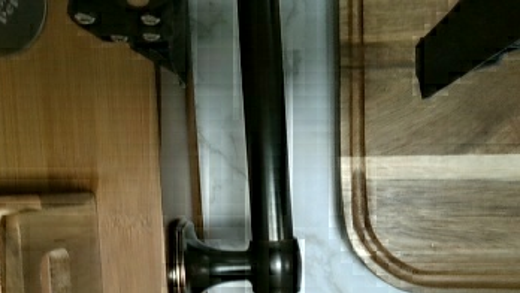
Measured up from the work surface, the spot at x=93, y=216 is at 13.1 cm.
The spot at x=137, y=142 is 12.6 cm above the work surface.
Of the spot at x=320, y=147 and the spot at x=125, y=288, the spot at x=125, y=288 is higher.
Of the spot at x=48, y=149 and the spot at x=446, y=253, the spot at x=48, y=149 is higher.
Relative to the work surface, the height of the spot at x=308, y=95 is 0.0 cm.
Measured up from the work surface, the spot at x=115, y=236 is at 12.6 cm.
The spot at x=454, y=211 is 1.5 cm above the work surface.
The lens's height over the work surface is 31.5 cm.
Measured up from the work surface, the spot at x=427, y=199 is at 1.5 cm.
